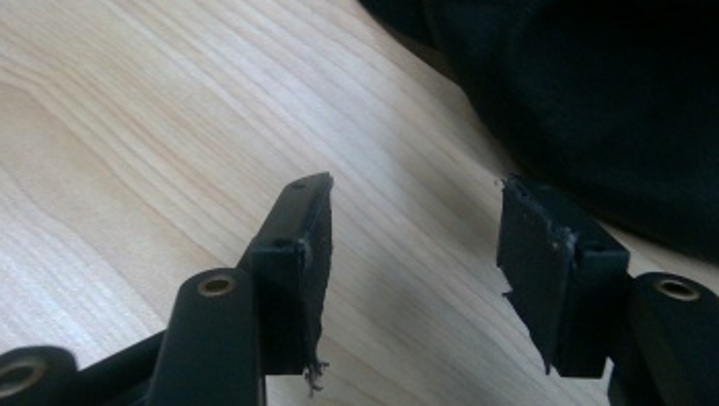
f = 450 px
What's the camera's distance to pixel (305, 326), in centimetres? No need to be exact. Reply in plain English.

It's roughly 8 centimetres from the lens.

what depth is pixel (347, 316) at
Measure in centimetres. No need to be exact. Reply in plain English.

Its depth is about 13 centimetres.

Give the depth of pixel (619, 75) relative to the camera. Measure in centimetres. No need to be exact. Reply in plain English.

It's 12 centimetres away.

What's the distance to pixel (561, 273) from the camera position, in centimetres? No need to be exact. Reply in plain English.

About 7 centimetres.

